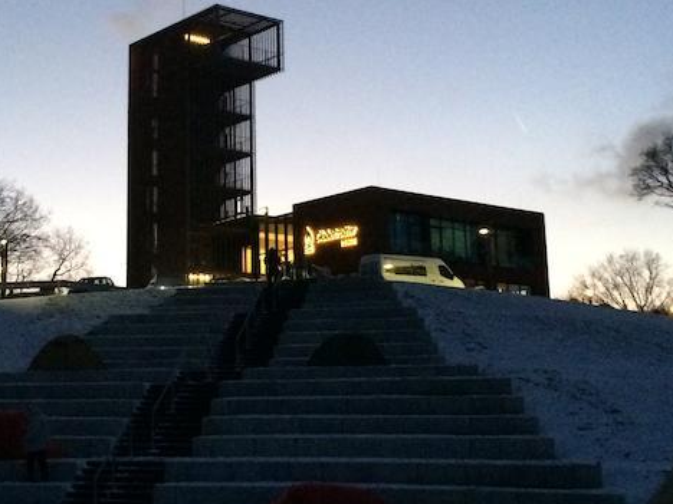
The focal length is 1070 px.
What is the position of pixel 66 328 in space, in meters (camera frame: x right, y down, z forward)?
(-6.53, 1.87, 25.78)

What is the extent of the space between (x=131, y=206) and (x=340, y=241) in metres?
13.0

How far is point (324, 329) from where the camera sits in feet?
76.6

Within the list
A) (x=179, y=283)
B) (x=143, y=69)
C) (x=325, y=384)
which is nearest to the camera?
(x=325, y=384)

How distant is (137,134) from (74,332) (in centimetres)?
3097

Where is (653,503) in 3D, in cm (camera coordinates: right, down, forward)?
(82, 65, 304)

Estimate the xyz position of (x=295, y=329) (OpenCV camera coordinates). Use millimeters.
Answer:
(-914, 1666, 23607)

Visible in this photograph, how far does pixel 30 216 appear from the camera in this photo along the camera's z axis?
65.9m

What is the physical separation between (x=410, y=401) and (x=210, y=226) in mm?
35188

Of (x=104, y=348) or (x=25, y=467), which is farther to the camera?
(x=104, y=348)

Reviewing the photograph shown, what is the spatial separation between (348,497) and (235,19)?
43692mm

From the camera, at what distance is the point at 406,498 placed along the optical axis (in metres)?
14.8

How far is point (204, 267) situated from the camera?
52.0 meters

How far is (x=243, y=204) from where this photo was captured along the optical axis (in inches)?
2099

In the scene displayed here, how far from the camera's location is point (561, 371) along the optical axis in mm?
20848

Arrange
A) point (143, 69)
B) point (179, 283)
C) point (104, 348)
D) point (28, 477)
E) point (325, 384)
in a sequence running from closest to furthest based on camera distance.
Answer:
point (28, 477)
point (325, 384)
point (104, 348)
point (179, 283)
point (143, 69)

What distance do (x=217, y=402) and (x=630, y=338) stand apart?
11.8 meters

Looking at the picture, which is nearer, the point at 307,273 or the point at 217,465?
the point at 217,465

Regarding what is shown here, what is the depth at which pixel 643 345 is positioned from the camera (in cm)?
2600

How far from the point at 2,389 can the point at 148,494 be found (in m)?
5.48

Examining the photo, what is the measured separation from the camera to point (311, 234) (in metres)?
63.7

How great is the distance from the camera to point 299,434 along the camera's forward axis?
17069 mm

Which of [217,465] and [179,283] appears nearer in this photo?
[217,465]
